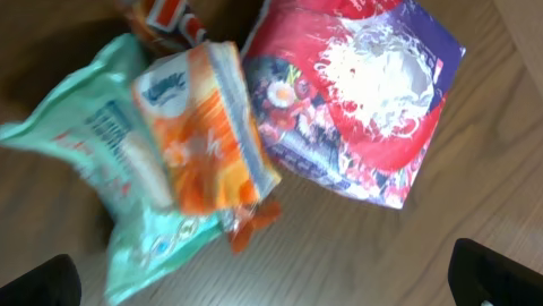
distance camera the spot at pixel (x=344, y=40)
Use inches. about 7.8 inches
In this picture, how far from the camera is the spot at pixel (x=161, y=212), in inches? about 7.3 inches
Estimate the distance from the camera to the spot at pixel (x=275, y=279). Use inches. about 10.4 inches
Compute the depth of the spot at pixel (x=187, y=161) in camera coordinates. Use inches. about 6.7 inches
